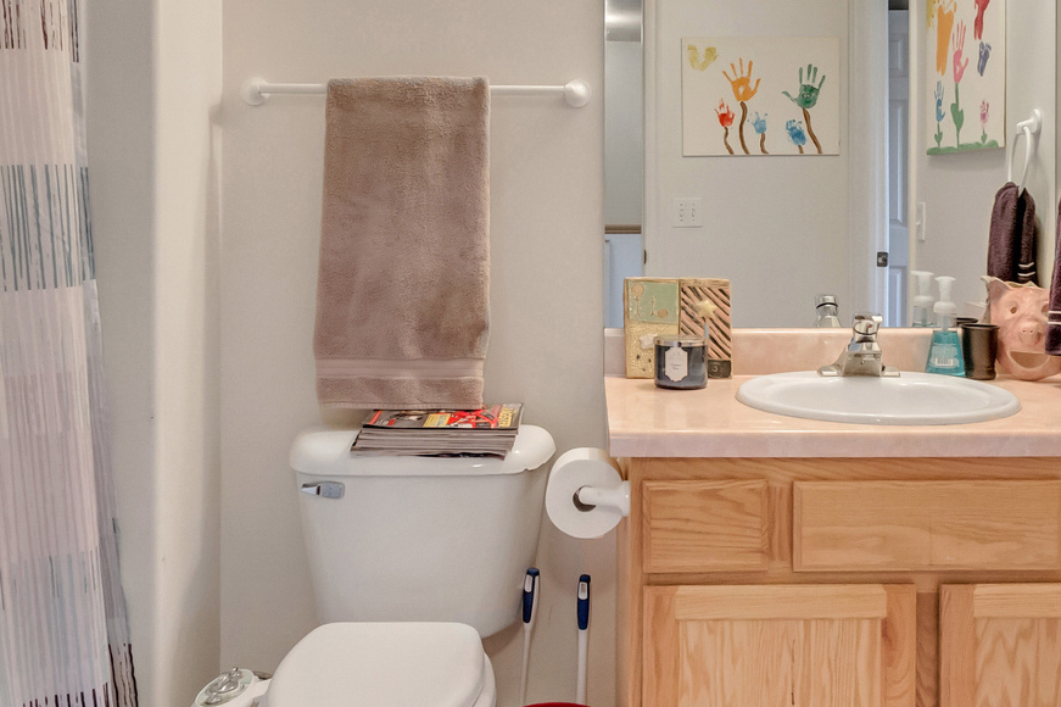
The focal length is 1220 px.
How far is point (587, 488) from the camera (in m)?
1.962
